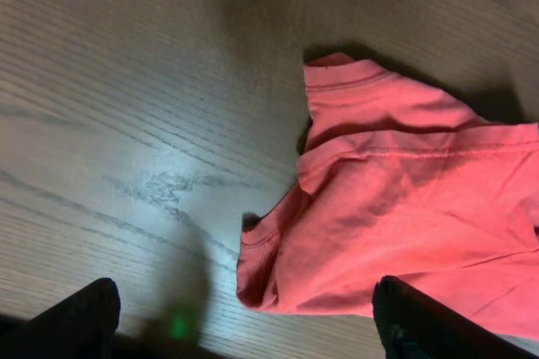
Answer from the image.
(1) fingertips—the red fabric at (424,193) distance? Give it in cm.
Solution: 20.5 centimeters
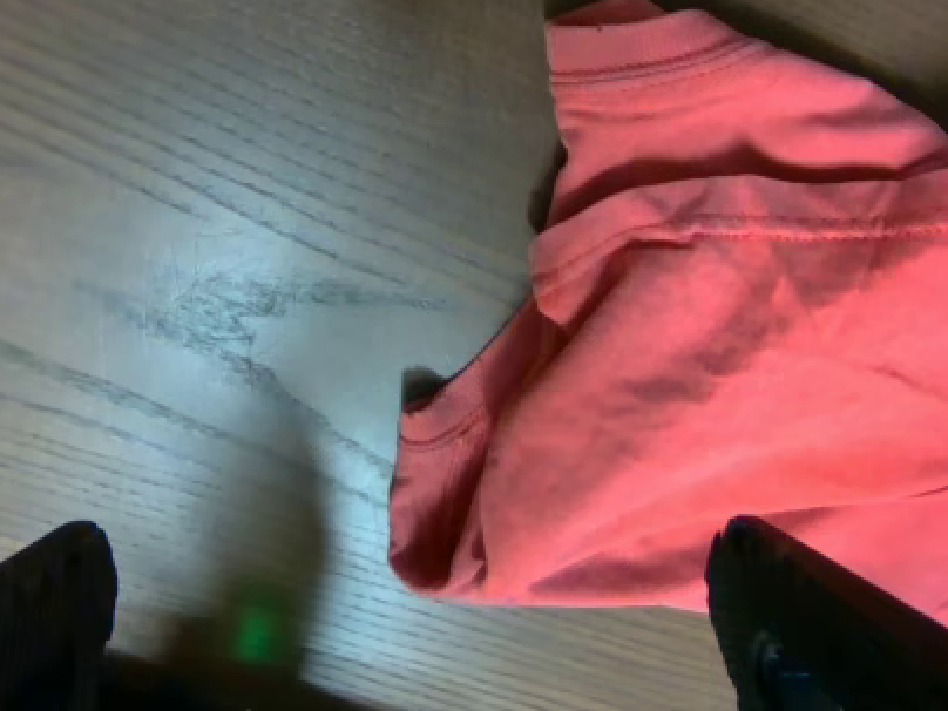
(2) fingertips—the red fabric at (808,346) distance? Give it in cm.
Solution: 20.1 centimeters
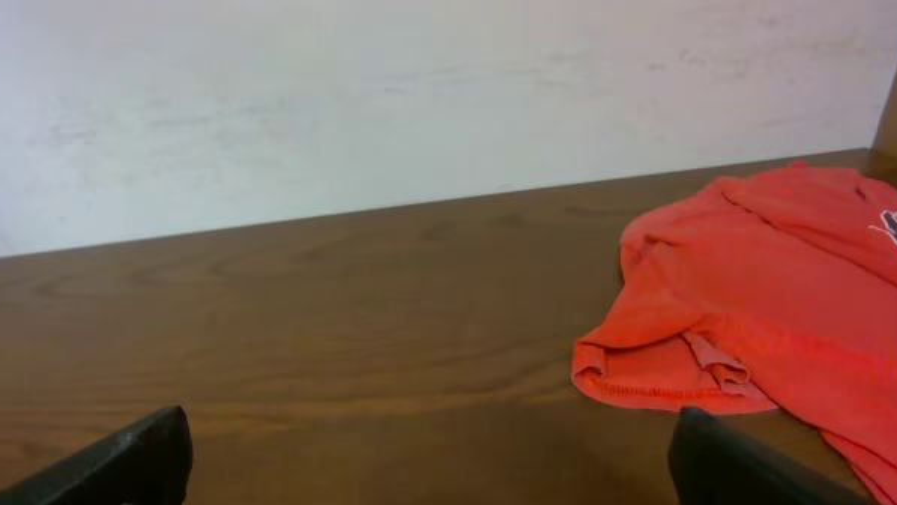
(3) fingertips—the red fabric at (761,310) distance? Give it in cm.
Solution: 33.1 centimeters
